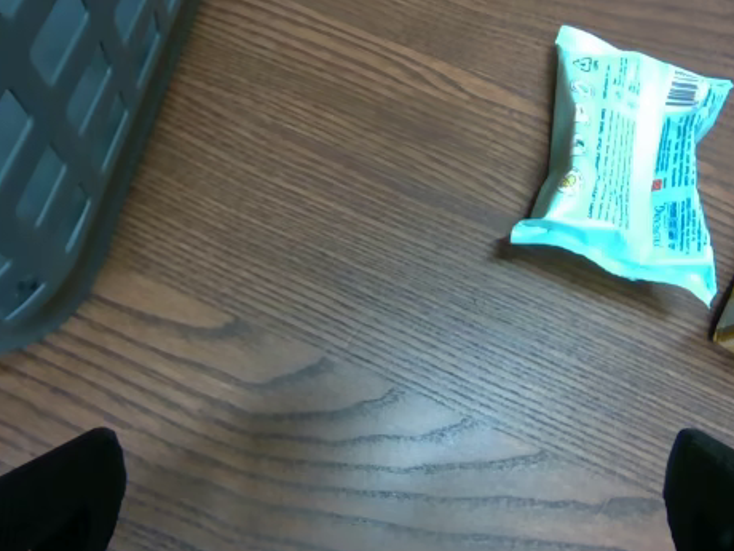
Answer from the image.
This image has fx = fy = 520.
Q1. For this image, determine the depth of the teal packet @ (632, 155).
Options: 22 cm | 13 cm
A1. 22 cm

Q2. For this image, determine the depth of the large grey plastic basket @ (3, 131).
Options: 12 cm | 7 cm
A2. 12 cm

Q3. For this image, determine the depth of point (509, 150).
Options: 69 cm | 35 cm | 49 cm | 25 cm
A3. 25 cm

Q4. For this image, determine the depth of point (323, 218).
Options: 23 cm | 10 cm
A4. 23 cm

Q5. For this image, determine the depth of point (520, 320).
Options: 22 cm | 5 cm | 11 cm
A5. 22 cm

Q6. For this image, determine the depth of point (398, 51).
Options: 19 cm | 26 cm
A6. 26 cm

